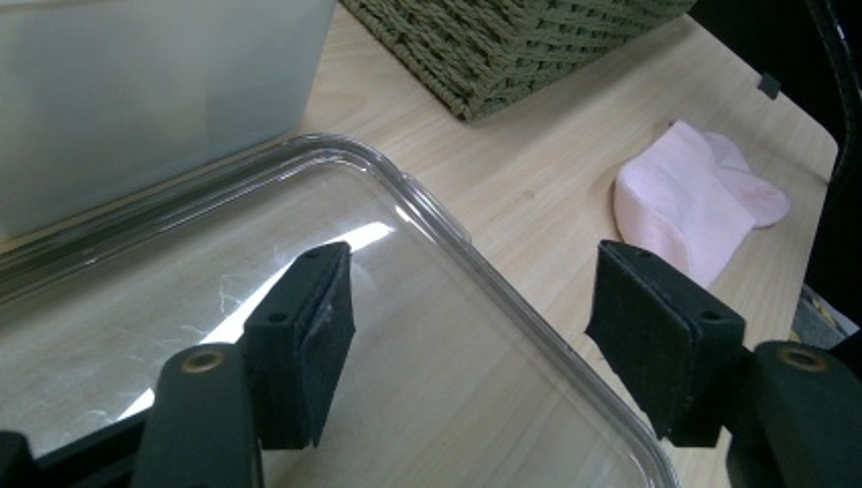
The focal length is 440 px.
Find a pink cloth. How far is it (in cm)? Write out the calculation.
Position in the image: (692, 200)
Opposite edges: (644, 152), (735, 251)
Apparent span = √((735 - 644)² + (251 - 152)²) = 134 px
Actual span ≈ 7.8 cm
Depth = focal length × actual span / apparent span = 440 × 7.8 / 134 = 25.6 cm
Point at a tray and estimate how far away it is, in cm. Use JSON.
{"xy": [474, 405], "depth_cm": 15.2}
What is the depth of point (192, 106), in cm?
13.0
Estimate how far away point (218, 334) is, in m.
0.134
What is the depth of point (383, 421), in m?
0.138
